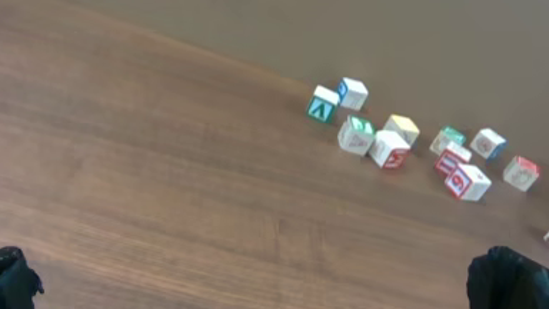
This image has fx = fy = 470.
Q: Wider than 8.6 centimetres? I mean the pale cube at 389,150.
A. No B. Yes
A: A
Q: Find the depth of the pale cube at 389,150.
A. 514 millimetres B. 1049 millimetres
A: A
